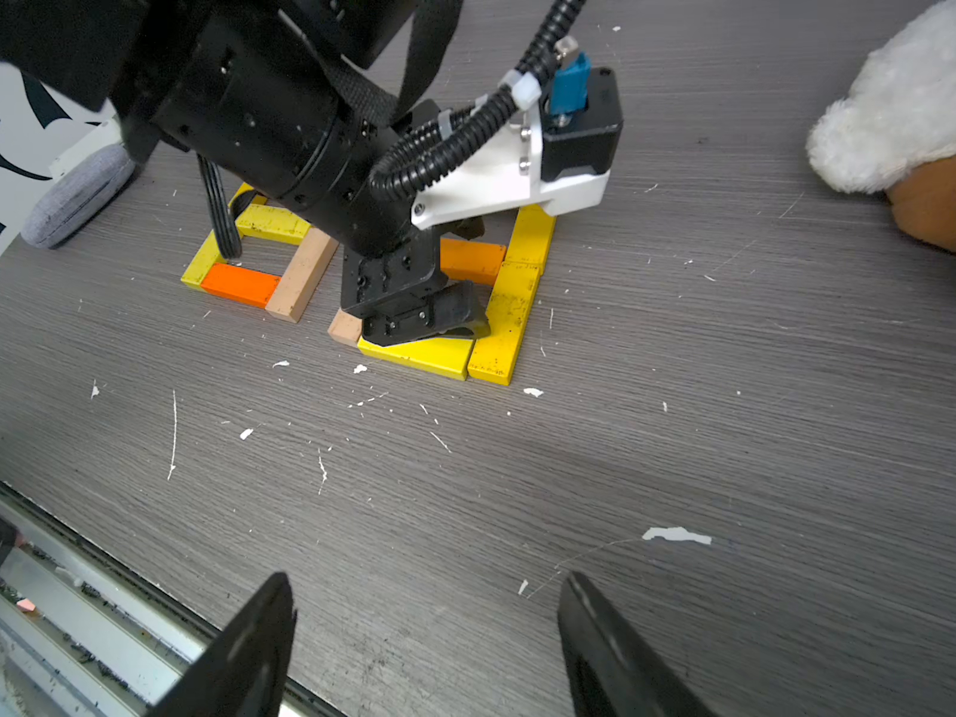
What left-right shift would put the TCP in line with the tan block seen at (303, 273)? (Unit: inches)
Left 4.8 in
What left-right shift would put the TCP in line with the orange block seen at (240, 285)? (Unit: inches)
Left 7.3 in
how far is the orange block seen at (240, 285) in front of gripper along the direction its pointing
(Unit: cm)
Approximately 29.8 cm
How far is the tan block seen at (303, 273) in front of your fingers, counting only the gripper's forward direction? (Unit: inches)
Approximately 11.3 in
